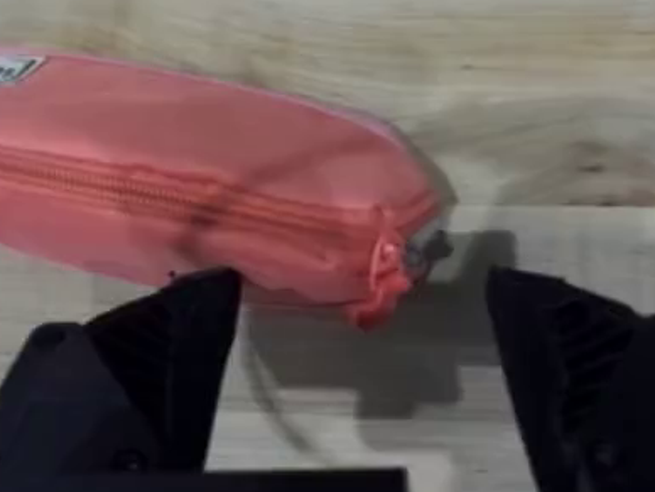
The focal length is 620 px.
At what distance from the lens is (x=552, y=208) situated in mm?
247

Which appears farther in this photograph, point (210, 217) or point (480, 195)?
point (480, 195)

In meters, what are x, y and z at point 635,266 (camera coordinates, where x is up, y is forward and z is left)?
(-0.008, 0.243, -0.124)

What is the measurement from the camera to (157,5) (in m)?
0.270

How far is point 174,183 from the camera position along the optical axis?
0.202 meters

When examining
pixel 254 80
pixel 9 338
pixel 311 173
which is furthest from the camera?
pixel 9 338

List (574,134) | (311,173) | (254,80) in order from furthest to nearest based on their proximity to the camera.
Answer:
(254,80) > (574,134) > (311,173)

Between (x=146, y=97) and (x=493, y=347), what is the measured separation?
16.7 cm

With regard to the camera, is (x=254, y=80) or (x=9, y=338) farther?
(x=9, y=338)

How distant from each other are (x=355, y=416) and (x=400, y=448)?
0.024 m

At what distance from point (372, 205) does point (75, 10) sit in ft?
0.569

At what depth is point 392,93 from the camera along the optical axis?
0.255 meters

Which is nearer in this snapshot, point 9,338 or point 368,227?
point 368,227

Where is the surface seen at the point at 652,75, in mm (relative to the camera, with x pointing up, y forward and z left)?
(68, 238, -129)

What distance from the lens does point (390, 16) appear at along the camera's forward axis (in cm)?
25.4

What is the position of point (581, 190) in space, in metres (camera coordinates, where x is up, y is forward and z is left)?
(0.023, 0.245, -0.103)

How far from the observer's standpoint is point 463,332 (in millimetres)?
257

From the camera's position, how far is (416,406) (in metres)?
0.262

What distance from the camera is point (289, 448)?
273 millimetres

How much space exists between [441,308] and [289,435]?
87mm

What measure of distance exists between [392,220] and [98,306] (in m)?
0.152

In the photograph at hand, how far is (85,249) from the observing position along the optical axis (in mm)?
217

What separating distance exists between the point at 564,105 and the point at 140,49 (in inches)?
7.12
